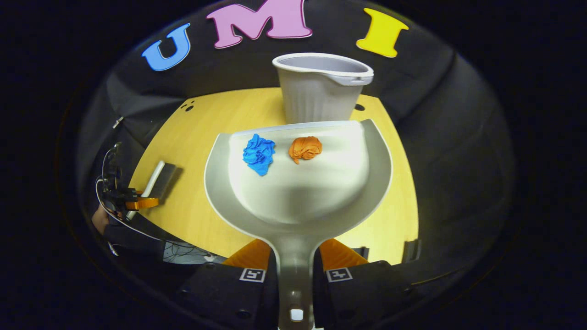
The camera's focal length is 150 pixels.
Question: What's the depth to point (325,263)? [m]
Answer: I'd estimate 0.077 m.

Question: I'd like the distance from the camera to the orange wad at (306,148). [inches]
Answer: 6.1 in.

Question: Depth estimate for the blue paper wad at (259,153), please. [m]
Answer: Roughly 0.164 m.

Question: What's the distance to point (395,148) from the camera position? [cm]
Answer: The depth is 23.7 cm.

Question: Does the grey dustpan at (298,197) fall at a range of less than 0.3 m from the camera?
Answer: Yes.

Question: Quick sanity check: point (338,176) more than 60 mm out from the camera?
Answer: Yes.

